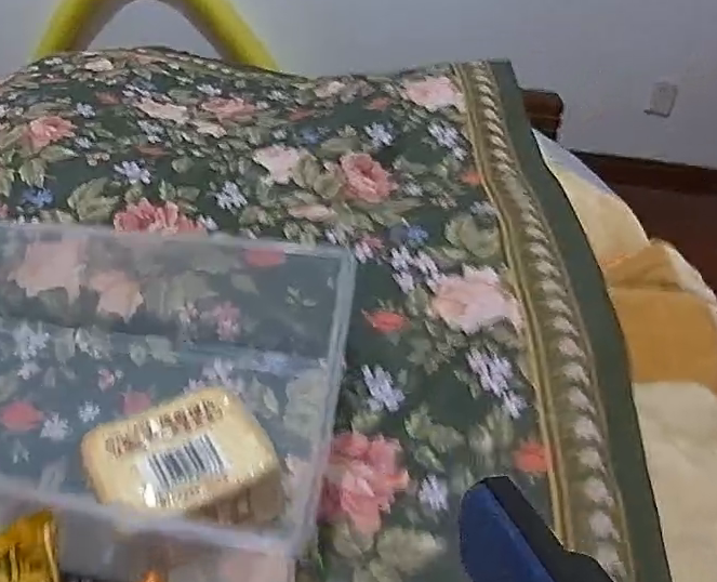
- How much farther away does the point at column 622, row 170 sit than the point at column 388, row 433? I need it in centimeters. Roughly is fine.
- 135 cm farther.
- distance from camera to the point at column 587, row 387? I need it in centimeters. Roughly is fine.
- 34 cm, roughly.
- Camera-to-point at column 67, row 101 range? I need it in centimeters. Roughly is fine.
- 55 cm.
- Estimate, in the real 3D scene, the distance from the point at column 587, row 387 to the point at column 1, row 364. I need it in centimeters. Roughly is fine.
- Straight line: 32 cm.
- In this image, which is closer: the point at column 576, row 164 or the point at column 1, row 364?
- It looks like the point at column 1, row 364 is nearer.
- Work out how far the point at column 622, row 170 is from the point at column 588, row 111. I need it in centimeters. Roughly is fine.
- My estimate is 20 cm.
